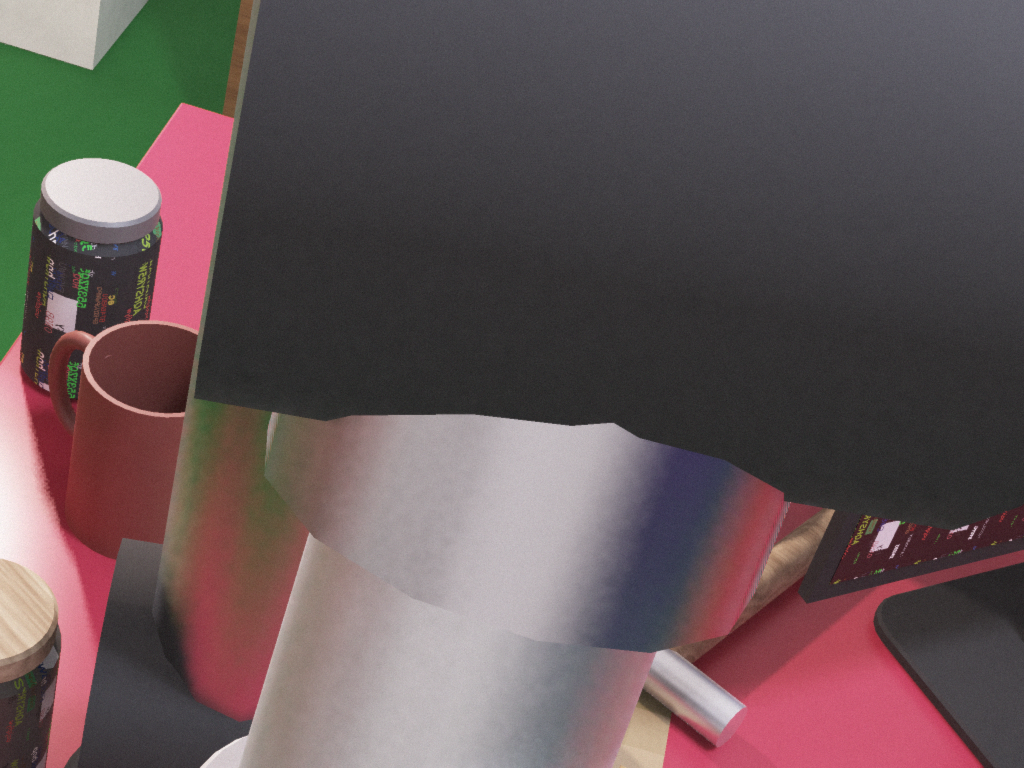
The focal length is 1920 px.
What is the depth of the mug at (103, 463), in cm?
103.1
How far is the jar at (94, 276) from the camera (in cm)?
104.3
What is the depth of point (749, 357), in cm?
25.3
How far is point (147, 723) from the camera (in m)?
0.762
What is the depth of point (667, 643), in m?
0.286
